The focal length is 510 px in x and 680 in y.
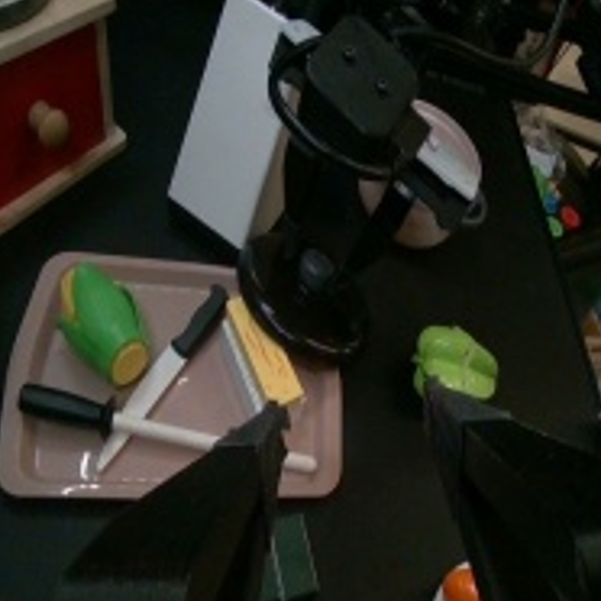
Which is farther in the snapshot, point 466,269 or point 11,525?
point 466,269

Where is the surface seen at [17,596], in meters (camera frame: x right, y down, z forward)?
(-0.150, 0.118, 0.276)

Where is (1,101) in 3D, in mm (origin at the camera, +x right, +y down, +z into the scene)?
(-191, -95, 347)

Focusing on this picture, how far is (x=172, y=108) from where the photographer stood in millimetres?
493

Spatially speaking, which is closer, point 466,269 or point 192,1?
point 466,269

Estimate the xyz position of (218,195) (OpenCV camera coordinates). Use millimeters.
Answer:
(-62, -60, 397)

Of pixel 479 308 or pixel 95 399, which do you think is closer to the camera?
pixel 95 399

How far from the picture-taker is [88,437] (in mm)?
319

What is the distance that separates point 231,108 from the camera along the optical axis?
38.2 centimetres

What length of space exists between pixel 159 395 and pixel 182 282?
80 millimetres

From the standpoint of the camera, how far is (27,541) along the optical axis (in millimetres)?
290

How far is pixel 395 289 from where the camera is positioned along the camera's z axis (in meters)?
0.436

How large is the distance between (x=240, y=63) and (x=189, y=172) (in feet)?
0.241

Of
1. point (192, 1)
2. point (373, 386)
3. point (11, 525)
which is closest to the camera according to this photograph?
point (11, 525)

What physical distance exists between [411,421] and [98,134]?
30.6cm

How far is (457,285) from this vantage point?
0.453 metres

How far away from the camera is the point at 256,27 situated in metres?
0.369

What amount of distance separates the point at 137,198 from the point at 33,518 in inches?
8.04

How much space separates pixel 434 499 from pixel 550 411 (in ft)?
0.433

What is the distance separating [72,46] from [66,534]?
0.819 feet

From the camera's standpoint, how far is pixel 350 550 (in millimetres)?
318

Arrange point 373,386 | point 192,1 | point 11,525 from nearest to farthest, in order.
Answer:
point 11,525 → point 373,386 → point 192,1

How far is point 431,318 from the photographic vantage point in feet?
1.405
